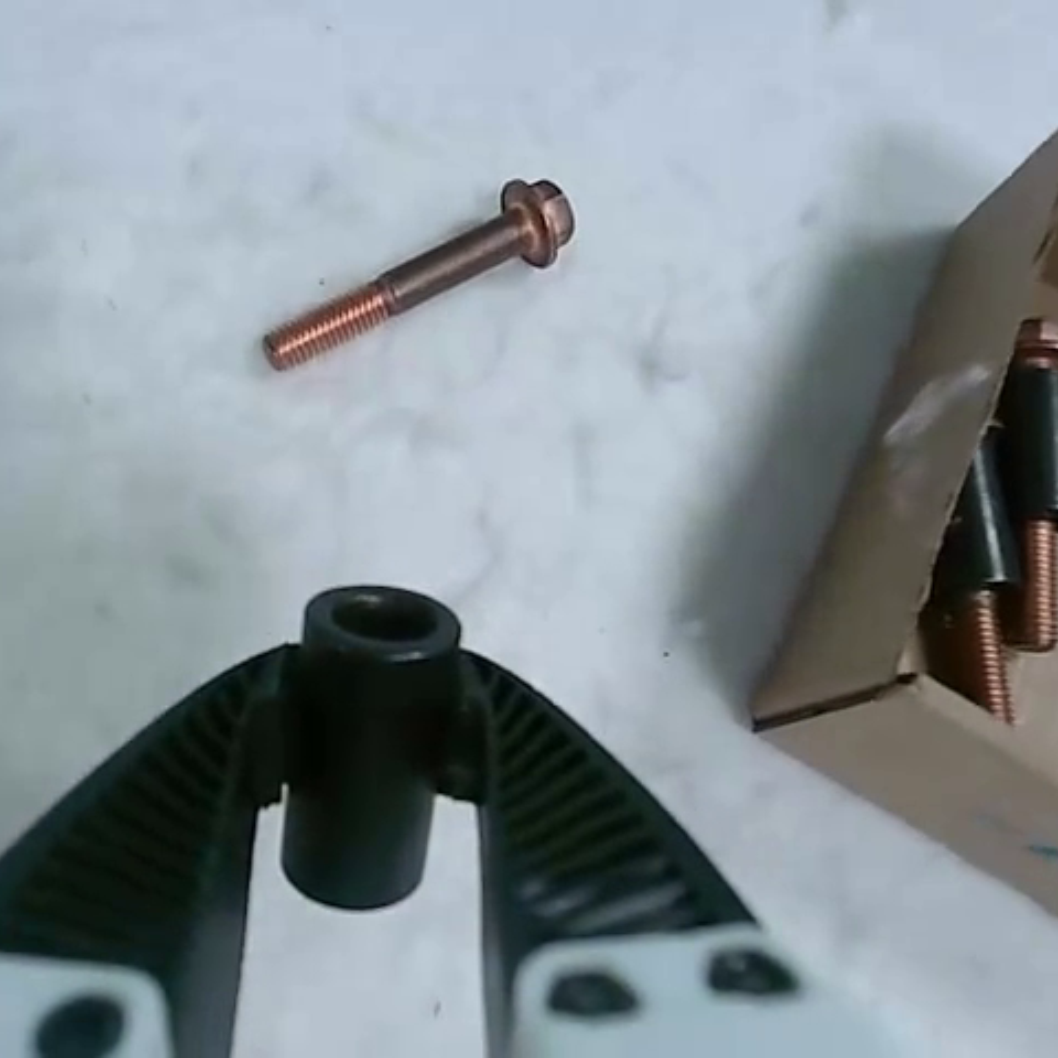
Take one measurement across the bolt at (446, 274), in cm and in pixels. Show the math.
Actual size ≈ 6.4 cm
Edge pixels: (325, 351), (568, 199)
Apparent size = √((568 − 325)² + (351 − 199)²) = 287 px
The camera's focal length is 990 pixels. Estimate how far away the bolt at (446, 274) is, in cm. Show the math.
Distance = focal length × actual size ÷ apparent size = 990 × 6.4 ÷ 287 = 22.1 cm
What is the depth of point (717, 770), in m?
0.20
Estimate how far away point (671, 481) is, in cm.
21.8
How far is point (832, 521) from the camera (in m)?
0.22
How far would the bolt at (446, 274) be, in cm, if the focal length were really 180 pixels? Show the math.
Distance = focal length × actual size ÷ apparent size = 180 × 6.4 ÷ 287 = 4.0 cm
